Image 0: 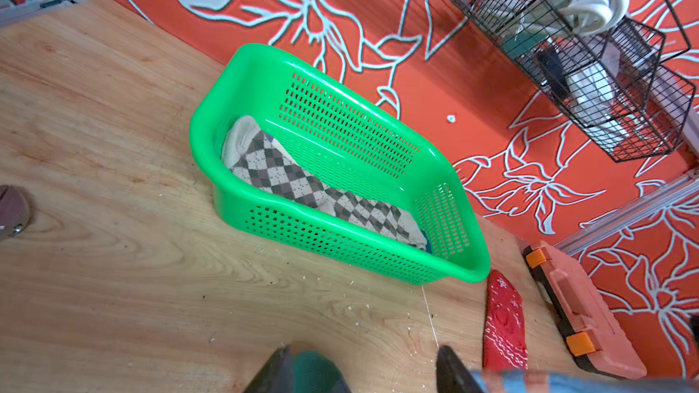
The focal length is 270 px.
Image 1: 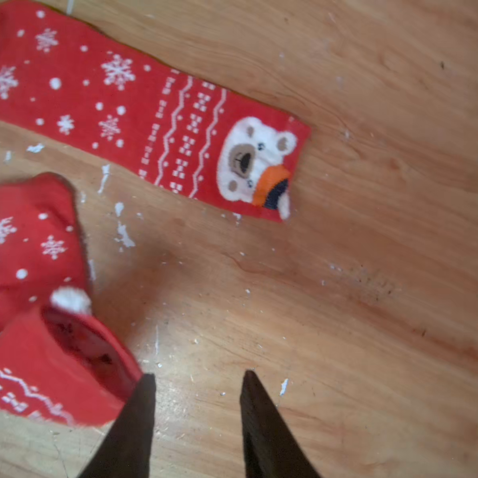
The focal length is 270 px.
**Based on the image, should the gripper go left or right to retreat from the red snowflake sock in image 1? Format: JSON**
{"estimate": "right"}

